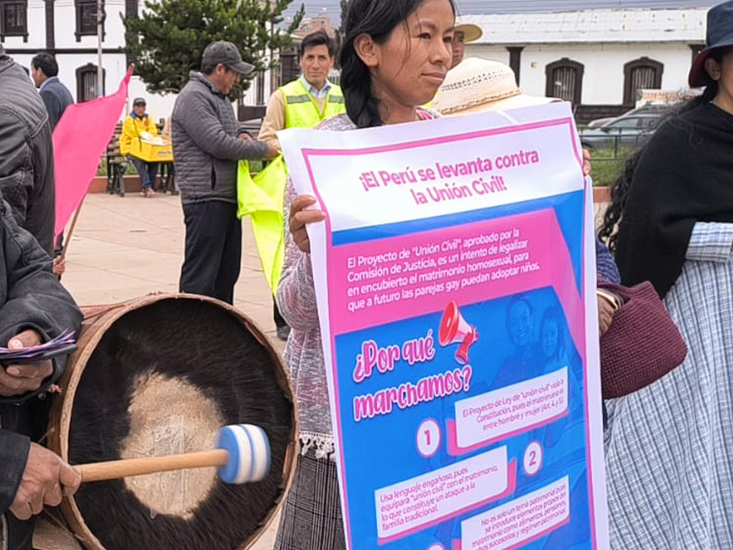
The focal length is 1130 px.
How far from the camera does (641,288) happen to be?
2.80 meters

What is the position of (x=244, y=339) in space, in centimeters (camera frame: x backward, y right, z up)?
(-211, -23, -12)

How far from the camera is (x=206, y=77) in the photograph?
6.76 metres

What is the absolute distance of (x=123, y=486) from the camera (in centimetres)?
199

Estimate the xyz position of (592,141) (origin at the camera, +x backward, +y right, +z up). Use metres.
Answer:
(-20.89, 4.15, 2.47)

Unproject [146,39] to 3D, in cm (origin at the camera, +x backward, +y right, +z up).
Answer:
(-3663, -722, 773)

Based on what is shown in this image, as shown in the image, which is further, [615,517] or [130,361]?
[615,517]

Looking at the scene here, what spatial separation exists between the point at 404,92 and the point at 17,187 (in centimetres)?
148

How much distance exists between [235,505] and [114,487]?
24 centimetres

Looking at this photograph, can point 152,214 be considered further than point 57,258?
Yes

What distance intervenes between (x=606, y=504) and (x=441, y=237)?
84 cm

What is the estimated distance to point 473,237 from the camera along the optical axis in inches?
90.6

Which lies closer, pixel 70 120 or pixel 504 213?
pixel 504 213

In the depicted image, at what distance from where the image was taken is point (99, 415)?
76.8 inches

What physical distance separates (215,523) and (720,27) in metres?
2.15

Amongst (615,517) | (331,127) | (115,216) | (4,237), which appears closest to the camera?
(4,237)

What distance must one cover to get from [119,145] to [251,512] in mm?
18069

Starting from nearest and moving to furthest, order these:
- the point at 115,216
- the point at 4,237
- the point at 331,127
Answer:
the point at 4,237 < the point at 331,127 < the point at 115,216

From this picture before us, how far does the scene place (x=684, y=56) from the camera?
45.3 metres

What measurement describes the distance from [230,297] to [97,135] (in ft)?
10.6

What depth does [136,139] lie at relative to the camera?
1829 cm

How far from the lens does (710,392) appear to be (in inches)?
131

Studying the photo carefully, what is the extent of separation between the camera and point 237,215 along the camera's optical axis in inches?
264
